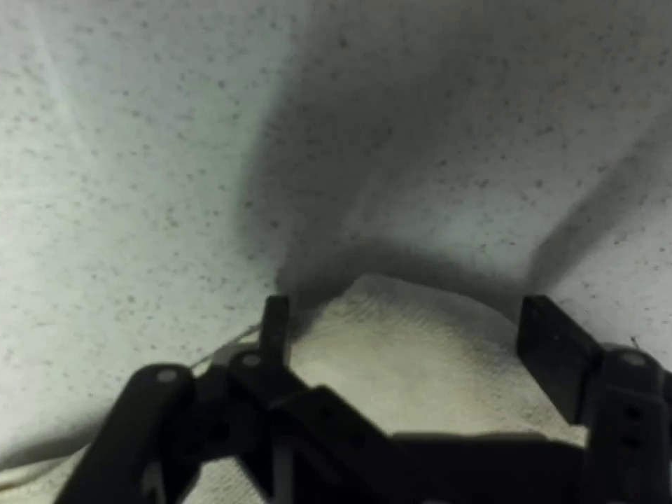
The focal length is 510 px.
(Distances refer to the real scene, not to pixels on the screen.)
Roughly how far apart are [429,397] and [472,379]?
1.5 cm

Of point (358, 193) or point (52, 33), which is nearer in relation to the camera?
point (52, 33)

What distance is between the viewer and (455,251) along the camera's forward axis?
16.4 centimetres

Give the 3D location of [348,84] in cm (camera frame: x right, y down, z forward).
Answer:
(0.3, -4.1, 12.6)

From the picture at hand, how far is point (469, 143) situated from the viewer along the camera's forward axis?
142 millimetres

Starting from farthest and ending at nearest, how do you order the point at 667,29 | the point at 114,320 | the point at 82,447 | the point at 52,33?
1. the point at 82,447
2. the point at 114,320
3. the point at 667,29
4. the point at 52,33

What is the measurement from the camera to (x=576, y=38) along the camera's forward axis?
131mm

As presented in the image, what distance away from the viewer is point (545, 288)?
181 mm

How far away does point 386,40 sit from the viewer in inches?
4.80

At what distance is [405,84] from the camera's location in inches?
5.09

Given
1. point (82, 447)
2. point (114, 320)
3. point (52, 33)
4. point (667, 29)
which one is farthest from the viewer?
point (82, 447)

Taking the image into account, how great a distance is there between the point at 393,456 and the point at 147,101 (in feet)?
0.31

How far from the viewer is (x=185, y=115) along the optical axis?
12.3 centimetres

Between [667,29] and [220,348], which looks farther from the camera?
[220,348]

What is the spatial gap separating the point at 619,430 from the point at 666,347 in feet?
0.48

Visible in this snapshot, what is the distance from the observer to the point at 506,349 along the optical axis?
0.17 metres

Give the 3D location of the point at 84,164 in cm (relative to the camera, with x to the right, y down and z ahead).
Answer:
(-6.3, -2.2, 12.6)

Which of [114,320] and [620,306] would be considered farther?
[620,306]

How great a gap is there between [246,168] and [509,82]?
0.233 ft

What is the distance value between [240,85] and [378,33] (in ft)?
0.11

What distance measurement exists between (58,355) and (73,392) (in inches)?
0.72

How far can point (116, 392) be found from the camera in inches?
6.88

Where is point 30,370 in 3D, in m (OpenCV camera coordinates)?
(-0.100, 0.039, 0.162)
